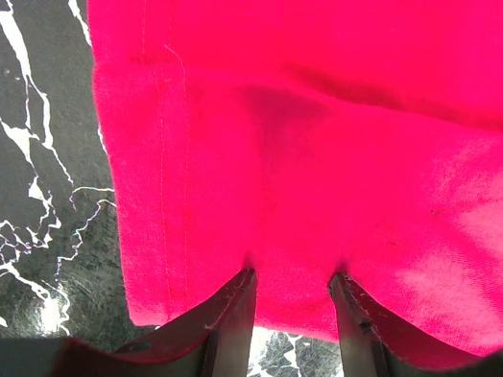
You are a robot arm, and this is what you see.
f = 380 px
Quick one: fingertip distance to the red fabric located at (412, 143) in inches? Roughly is fine.
~3 in
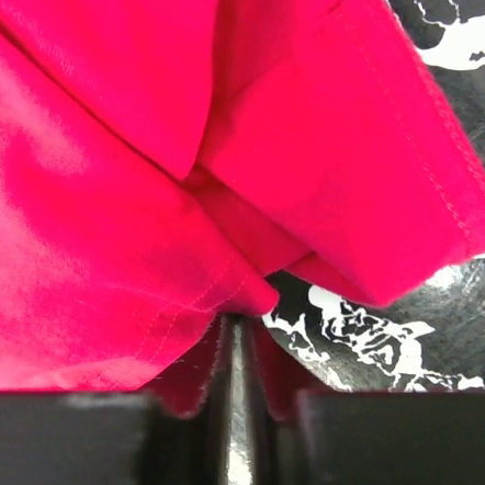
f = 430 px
Quick one: fingertip distance to the red cloth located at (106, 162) in inches? Roughly is fine.
~3 in
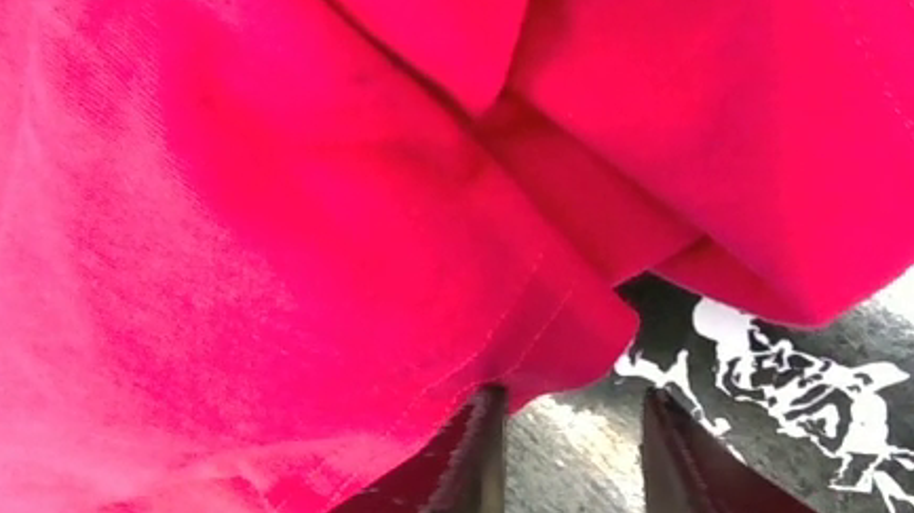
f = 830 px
Quick one: fingertip distance to the red cloth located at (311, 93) in inches? Roughly is fine.
~3 in
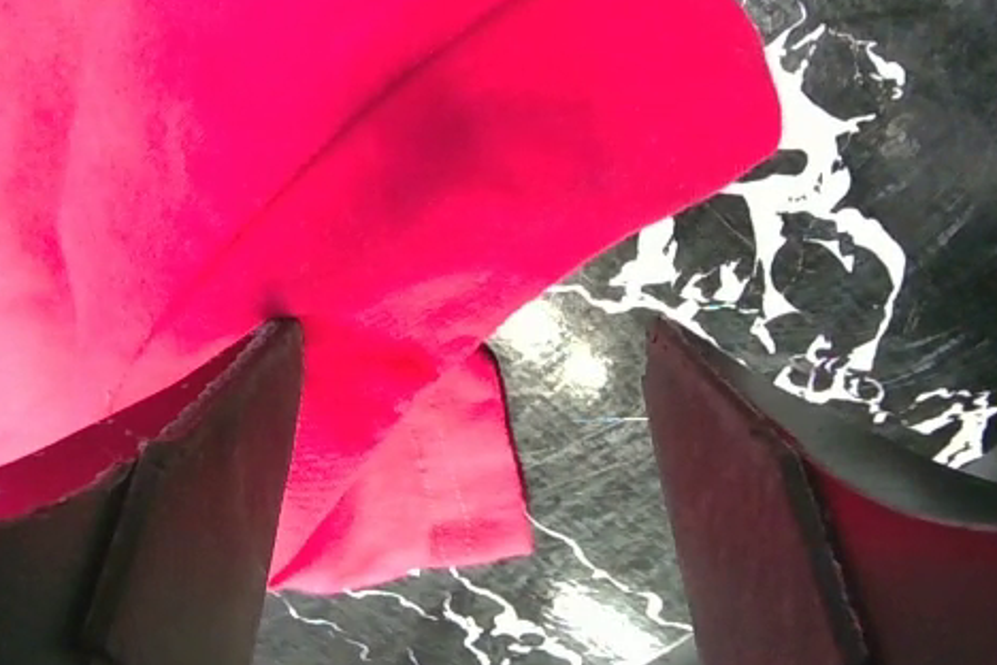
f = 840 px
Quick one: fingertip distance to the red cloth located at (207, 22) in inches? Roughly is fine.
~3 in
